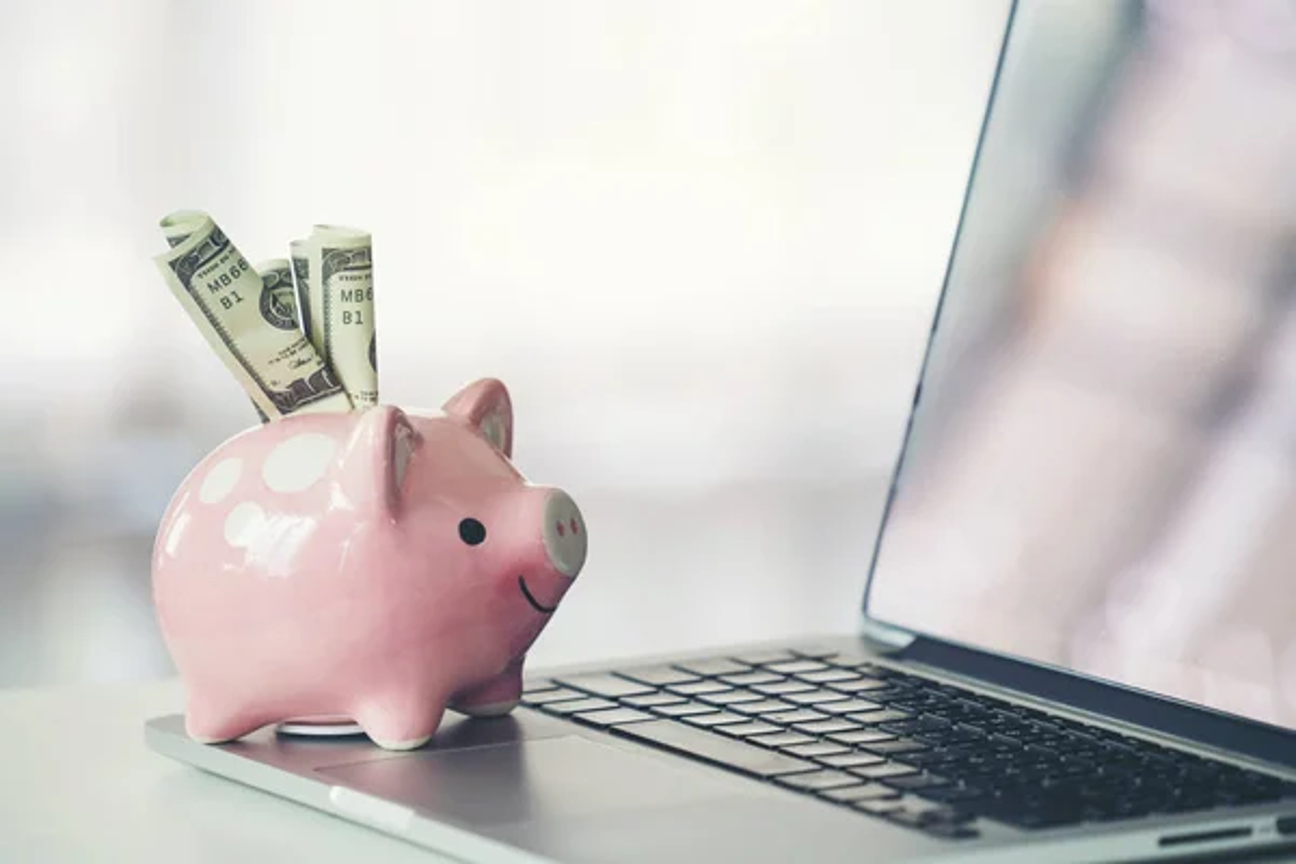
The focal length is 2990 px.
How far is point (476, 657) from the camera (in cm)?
89.6
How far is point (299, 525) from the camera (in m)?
0.878
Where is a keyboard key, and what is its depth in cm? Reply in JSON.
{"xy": [716, 748], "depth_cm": 87.6}
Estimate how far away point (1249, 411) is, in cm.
93.9
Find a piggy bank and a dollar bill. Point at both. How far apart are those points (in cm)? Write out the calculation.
Piggy bank: at (361, 571), depth ≈ 87.1 cm
Dollar bill: at (247, 322), depth ≈ 90.9 cm
Gap in the image plane ≈ 8.3 cm
Depth gap = 90.9 - 87.1 = 3.8 cm
Total distance = √(gap in the image plane² + depth gap²) = √(8.3² + 3.8²) = 9.1 cm
